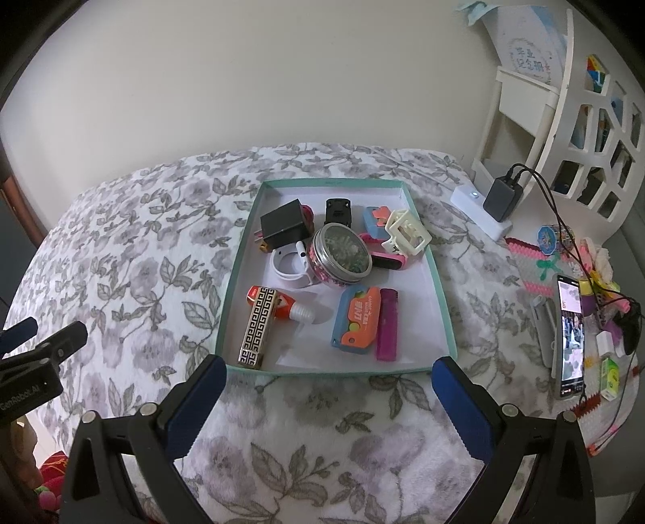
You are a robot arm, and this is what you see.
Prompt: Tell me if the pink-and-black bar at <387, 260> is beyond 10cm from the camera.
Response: Yes

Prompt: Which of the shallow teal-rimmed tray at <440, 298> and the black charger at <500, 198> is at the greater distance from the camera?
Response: The black charger

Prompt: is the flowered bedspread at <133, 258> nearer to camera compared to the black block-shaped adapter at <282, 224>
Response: No

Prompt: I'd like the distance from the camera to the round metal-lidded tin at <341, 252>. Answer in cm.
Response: 25.6cm

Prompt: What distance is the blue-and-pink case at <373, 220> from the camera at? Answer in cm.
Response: 29.9cm

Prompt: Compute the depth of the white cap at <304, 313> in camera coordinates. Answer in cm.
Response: 24.5cm

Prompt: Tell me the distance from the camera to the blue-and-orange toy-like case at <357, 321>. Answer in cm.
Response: 23.4cm

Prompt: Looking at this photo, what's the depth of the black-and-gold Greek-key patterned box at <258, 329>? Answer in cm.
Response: 22.6cm

